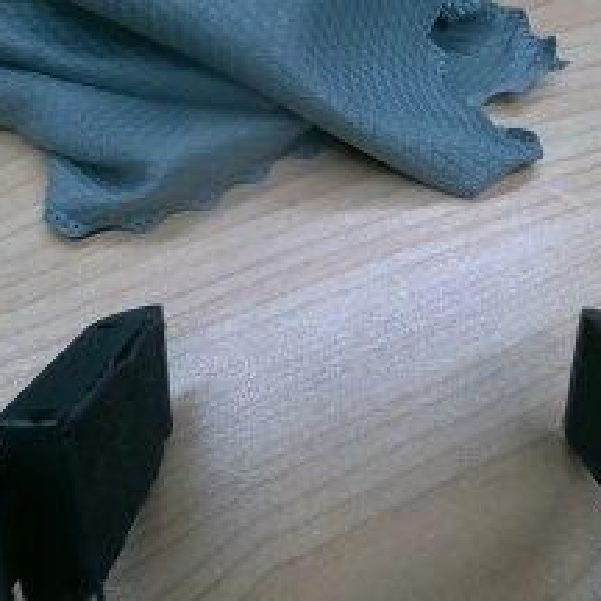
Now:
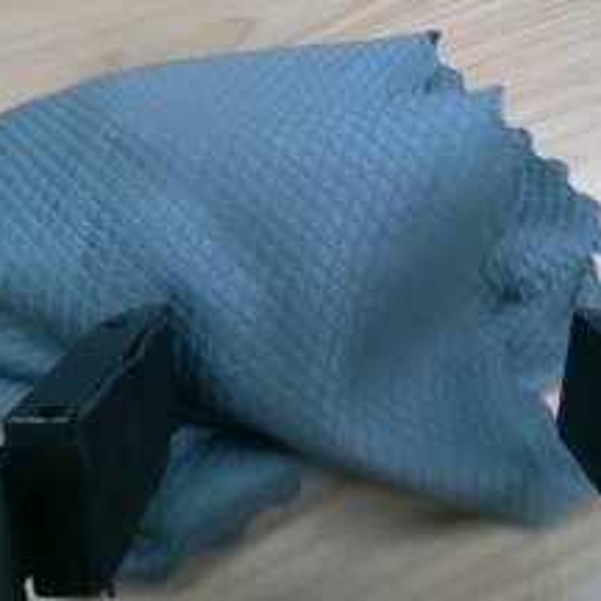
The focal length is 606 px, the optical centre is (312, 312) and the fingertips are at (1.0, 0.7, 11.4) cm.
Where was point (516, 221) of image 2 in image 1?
out of view
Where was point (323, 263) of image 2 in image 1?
out of view
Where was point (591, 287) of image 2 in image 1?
[522, 36]
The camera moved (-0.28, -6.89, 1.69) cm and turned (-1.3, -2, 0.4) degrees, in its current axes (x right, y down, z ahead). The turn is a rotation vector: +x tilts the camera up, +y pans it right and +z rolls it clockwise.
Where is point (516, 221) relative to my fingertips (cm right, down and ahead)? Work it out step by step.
In image 1: out of view, so can't triangulate
Depth by eye ≈ 13.2 cm
Right of the camera = (x - centre x) * depth / focal length = (516 - 312) * 13.2 / 606 = 4.4 cm
Down from the camera = (y - centre y) * depth / focal length = (221 - 312) * 13.2 / 606 = -2.0 cm
Offset = (right, down, depth) - fingertips = (4.4, -2.0, 13.2) - (1.0, 0.7, 11.4) = (3.4, -2.7, 1.8) cm
Would the fingertips close on that exact spot? no
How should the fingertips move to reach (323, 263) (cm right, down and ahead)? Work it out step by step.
In image 1: out of view, so can't triangulate
Depth by eye ≈ 9.7 cm
Right of the camera = (x - centre x) * depth / focal length = (323 - 312) * 9.7 / 606 = 0.2 cm
Down from the camera = (y - centre y) * depth / focal length = (263 - 312) * 9.7 / 606 = -0.8 cm
Offset = (right, down, depth) - fingertips = (0.2, -0.8, 9.7) - (1.0, 0.7, 11.4) = (-0.8, -1.5, -1.7) cm
Would the fingertips close on that exact spot? no
